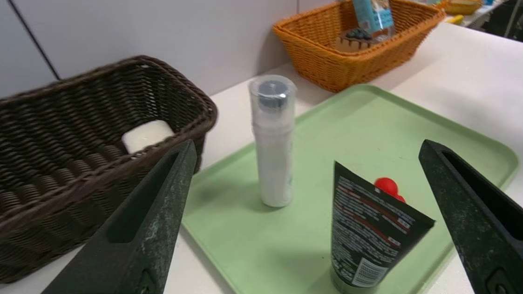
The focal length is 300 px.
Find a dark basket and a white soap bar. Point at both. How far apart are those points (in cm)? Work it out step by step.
Dark basket: at (64, 173), depth ~ 38.8 cm
White soap bar: at (153, 131), depth ~ 39.4 cm
Gap across the image ~ 12.7 cm
Depth gap = 39.4 - 38.8 = 0.6 cm
Straight-line distance = sqrt(gap across the image**2 + depth gap**2) = sqrt(12.7**2 + 0.6**2) = 12.7 cm
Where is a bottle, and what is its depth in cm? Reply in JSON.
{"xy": [271, 88], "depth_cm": 25.2}
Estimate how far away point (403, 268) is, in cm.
29.2
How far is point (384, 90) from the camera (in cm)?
49.0
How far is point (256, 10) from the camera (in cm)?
50.4
